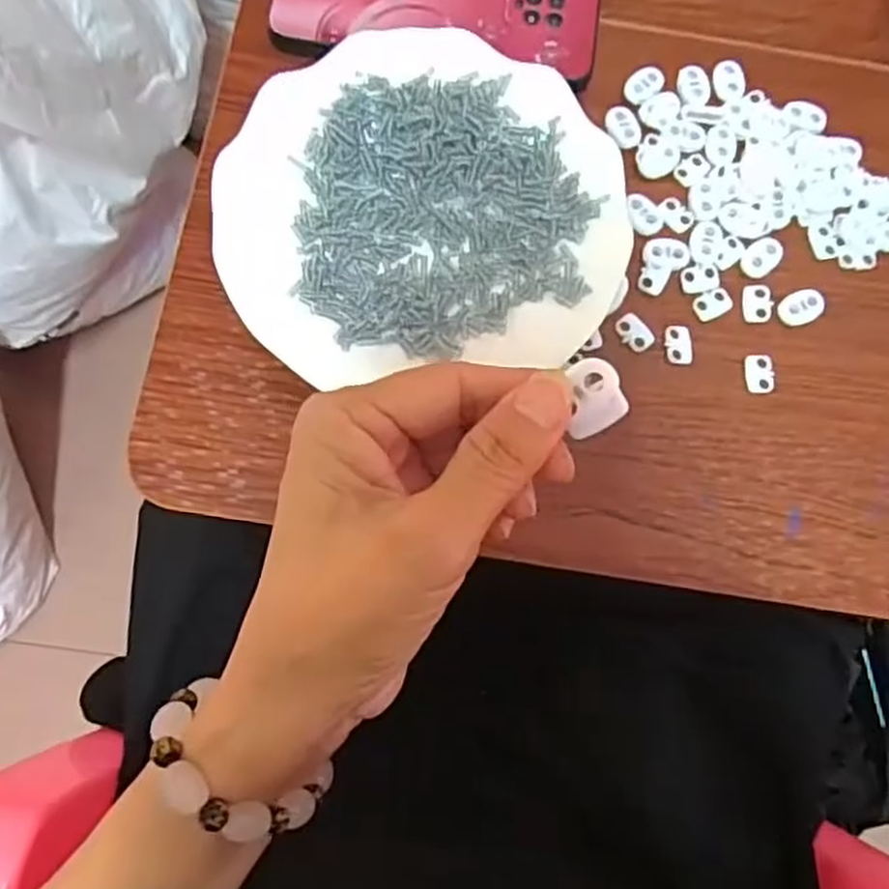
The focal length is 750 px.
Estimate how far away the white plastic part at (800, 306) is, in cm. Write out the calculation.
Edge pixels: (776, 308), (825, 308)
Actual size ≈ 2.3 cm
Apparent size = 825 - 776 = 49 px
Distance = focal length × actual size / apparent size = 750 × 2.3 / 49 = 35.2 cm
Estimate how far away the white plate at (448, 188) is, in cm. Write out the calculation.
Edge pixels: (212, 209), (628, 211)
Actual size ≈ 19.6 cm
Apparent size = √((628 - 212)² + (211 - 209)²) = 416 px
Distance = focal length × actual size / apparent size = 750 × 19.6 / 416 = 35.3 cm
